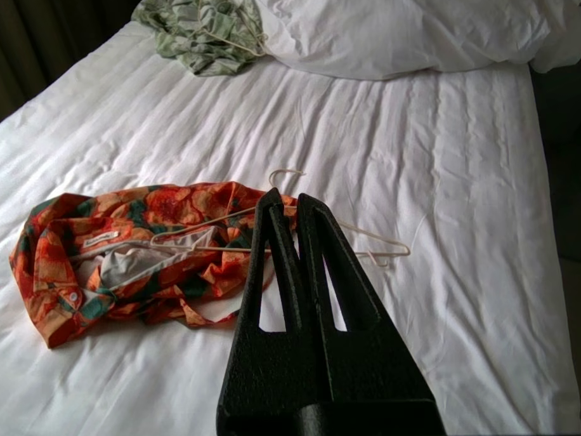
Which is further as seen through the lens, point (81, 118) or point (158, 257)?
point (81, 118)

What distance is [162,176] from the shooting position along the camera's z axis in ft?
2.541

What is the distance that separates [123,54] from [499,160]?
957 mm

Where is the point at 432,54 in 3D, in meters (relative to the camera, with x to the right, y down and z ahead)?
(0.334, -0.389, 1.005)

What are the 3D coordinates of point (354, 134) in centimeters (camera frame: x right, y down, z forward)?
(13.1, -17.4, 87.9)

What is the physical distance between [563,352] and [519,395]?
4.04 inches

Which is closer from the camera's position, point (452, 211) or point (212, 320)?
point (212, 320)

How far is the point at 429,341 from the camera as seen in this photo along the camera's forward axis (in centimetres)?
55.6

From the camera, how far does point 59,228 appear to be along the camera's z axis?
0.610m

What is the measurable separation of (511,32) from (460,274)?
68.6cm

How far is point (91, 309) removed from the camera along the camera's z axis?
0.536m

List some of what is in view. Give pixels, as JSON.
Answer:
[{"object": "hanger", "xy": [372, 235]}]

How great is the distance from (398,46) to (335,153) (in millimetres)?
347

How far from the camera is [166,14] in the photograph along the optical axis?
3.855 ft

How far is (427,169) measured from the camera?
805mm

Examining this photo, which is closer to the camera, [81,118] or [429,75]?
[81,118]

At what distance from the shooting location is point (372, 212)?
72.2 centimetres

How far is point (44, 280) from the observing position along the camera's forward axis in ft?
1.784
